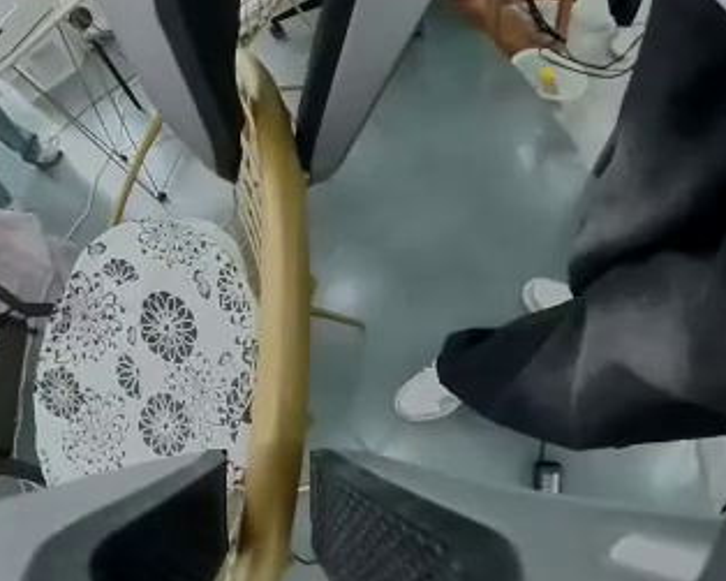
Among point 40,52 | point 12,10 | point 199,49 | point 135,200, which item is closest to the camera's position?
point 199,49

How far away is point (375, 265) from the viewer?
0.89 meters

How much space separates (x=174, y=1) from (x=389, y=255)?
0.83 metres

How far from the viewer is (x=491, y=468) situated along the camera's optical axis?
715 mm

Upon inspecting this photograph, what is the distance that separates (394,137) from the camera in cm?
101.7

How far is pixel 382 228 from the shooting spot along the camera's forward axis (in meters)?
0.93

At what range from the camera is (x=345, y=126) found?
0.367 ft

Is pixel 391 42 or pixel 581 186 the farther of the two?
pixel 581 186

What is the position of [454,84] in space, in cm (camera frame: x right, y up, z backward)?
(32.1, 65.8, -105.9)

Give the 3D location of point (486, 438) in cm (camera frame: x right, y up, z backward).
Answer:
(27.6, -31.6, -73.8)

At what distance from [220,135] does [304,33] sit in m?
1.50

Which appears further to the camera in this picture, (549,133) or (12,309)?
(549,133)

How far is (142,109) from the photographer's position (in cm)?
132.1

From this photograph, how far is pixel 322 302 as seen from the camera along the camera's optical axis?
87.8 centimetres

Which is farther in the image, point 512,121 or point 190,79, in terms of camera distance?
point 512,121

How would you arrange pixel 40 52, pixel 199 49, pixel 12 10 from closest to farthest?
1. pixel 199 49
2. pixel 12 10
3. pixel 40 52

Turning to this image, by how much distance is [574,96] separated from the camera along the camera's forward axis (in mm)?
989

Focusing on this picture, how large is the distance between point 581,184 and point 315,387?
88.3cm

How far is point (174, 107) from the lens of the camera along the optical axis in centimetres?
10.0

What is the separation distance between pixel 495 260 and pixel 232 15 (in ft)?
2.77

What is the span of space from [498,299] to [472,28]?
40.89 inches

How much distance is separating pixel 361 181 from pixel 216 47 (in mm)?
915

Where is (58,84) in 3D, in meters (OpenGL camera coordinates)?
(-2.087, 1.528, -1.655)
